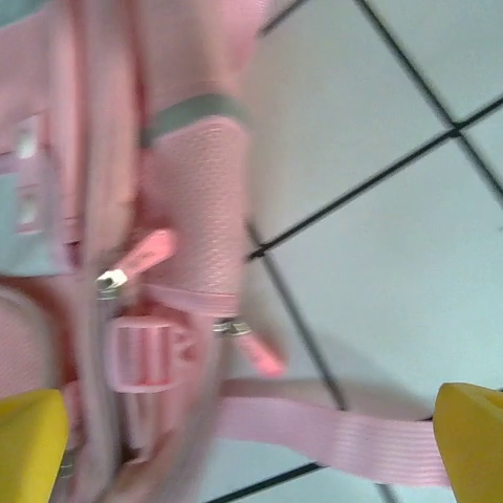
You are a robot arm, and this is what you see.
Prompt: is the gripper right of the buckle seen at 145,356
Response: Yes.

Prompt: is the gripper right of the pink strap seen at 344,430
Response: No.

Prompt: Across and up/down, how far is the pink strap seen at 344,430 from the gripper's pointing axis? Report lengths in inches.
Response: Move 1.7 inches to the right and 2.9 inches down.

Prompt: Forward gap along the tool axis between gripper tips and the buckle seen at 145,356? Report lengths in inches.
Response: About 3.0 inches.

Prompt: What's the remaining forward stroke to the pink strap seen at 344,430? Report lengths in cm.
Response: Roughly 5.7 centimetres ahead of the tips.

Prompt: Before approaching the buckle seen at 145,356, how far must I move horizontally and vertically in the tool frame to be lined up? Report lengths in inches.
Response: The sideways and vertical offset from the gripper's axis to the buckle seen at 145,356 is 1.7 inches to the left and 1.9 inches down.

